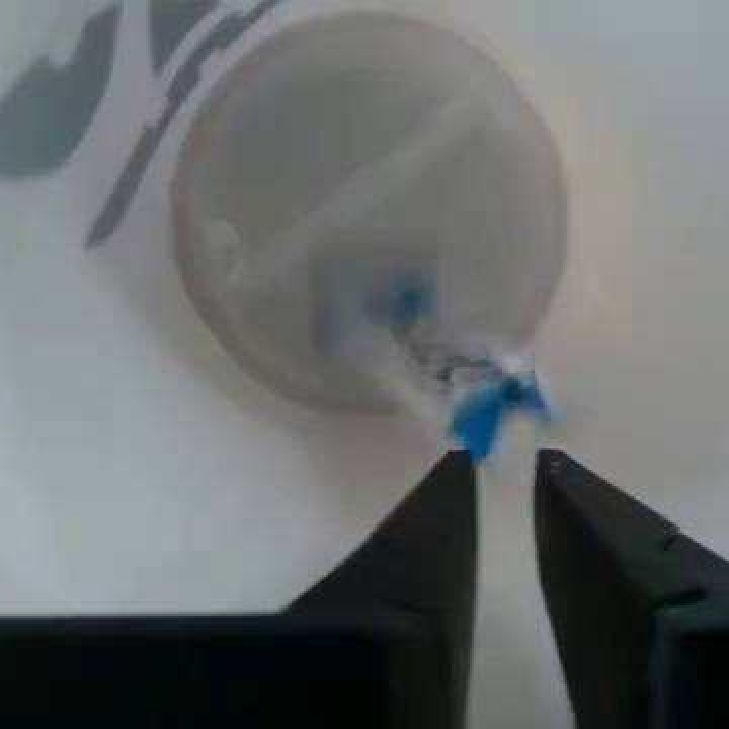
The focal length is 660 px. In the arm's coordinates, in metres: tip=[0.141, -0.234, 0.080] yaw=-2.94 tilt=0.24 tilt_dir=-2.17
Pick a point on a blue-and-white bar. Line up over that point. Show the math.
Blue-and-white bar: at (458, 385)
Spot straight below the gripper: (434, 371)
Error right in the image ≈ 0.007 m
Error up in the image ≈ -0.005 m
Image right, in the arm's axes = (cos(yaw), sin(yaw)) = (cos(-2.94), sin(-2.94)) = (-0.980, -0.200)
Image up, in the arm's axes = (-sin(yaw), cos(yaw)) = (0.200, -0.980)
Move = error right × image right + error up × image up = 0.007 × (-0.980, -0.200) + (-0.005) × (0.200, -0.980) = (-0.008, 0.003) m
Target = tip + move = (0.141, -0.234) + (-0.008, 0.003) = (0.133, -0.231) m
Length of the move = √((-0.008)² + 0.003²) = 0.009 m
Lined up to begin with (within 0.02 m)? 0.009 < 0.02, so yes
